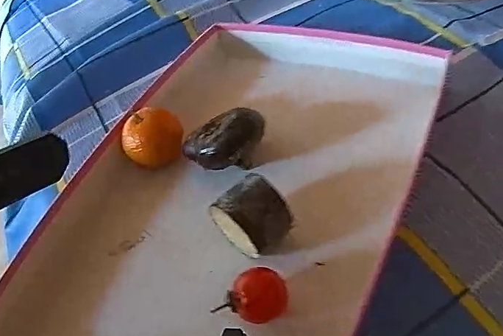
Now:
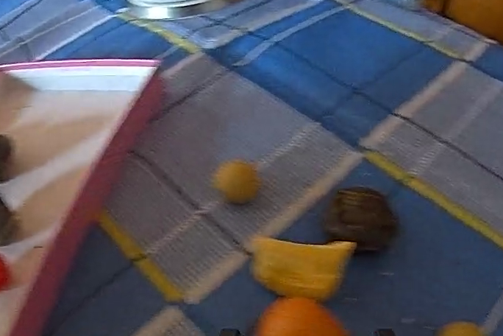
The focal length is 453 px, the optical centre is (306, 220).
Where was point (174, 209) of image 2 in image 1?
[494, 236]
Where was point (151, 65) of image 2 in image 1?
[435, 54]
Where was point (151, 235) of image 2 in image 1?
[471, 265]
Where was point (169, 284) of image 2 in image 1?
[501, 329]
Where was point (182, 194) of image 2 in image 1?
[498, 218]
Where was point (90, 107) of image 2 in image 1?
[352, 90]
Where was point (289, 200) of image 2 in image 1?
out of view
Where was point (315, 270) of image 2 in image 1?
out of view
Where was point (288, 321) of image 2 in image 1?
out of view
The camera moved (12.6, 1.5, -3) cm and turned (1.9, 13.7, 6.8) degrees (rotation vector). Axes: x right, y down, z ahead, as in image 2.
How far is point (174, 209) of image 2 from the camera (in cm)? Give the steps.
In image 1: (494, 236)
Lens distortion: too large to triangulate
Depth: about 27.5 cm
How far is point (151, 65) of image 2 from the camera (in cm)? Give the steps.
In image 1: (435, 54)
Lens distortion: too large to triangulate
Depth: about 31.7 cm
